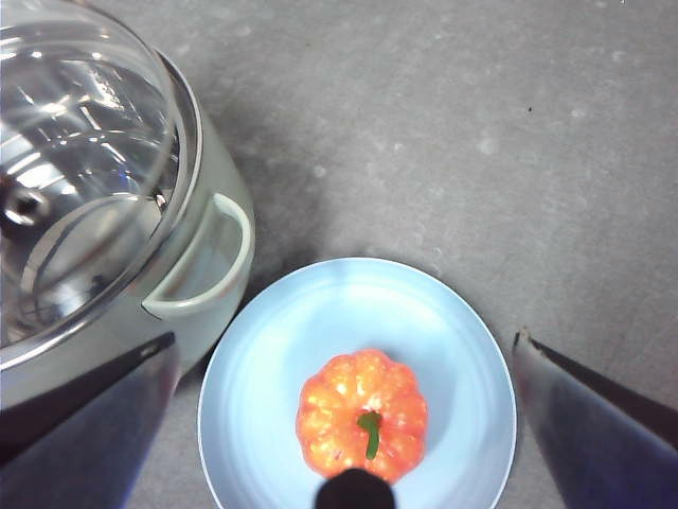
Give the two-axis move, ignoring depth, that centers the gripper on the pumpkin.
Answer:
right by 0.9cm, down by 11.0cm
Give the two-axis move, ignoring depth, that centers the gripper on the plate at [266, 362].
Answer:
left by 5.7cm, down by 12.4cm
